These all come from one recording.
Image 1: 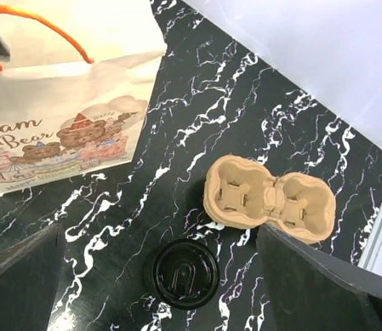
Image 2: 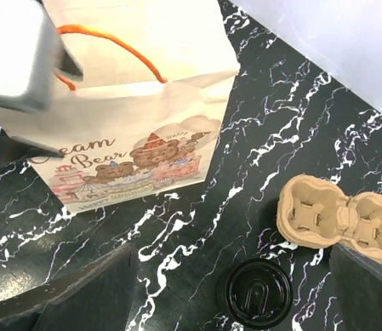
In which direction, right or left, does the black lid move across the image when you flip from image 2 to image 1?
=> left
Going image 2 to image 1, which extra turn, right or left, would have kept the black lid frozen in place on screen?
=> left
